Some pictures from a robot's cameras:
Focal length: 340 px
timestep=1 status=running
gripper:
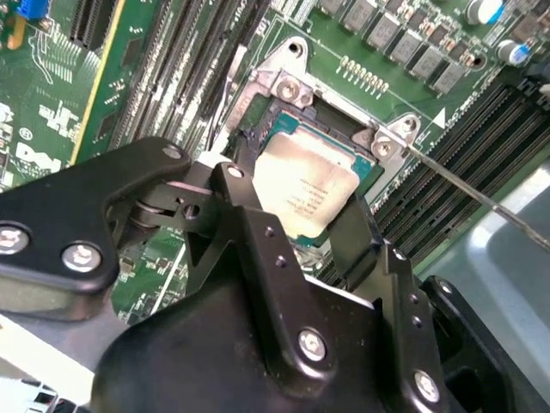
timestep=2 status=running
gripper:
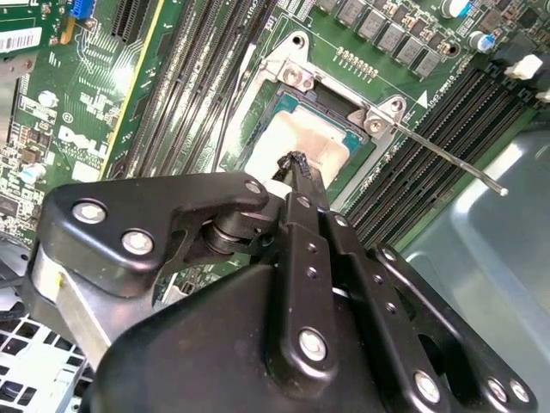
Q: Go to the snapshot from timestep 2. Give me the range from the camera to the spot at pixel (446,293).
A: approximately 17.2 cm
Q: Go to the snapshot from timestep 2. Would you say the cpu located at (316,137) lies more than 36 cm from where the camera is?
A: no
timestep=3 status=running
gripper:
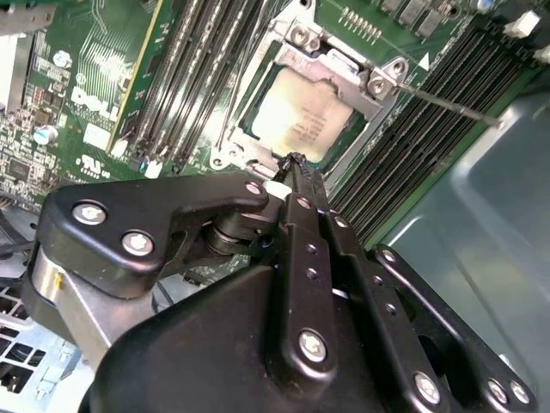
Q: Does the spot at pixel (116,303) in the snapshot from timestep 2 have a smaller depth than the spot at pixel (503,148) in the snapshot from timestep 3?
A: yes
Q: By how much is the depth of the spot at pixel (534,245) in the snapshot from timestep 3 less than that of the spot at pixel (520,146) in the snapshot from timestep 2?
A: 3.4 cm
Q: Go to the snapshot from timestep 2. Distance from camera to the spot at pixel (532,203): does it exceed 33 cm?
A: no
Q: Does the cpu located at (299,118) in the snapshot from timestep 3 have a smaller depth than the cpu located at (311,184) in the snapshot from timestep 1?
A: no
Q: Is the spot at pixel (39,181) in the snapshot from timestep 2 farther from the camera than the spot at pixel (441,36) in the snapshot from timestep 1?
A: yes
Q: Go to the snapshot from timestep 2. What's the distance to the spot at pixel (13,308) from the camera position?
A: approximately 24.8 cm
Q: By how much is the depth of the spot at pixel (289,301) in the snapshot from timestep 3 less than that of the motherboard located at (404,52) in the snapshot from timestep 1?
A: 5.0 cm
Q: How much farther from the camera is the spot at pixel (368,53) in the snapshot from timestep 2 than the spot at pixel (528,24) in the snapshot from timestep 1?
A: 3.3 cm
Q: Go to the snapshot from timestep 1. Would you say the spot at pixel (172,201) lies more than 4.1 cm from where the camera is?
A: yes
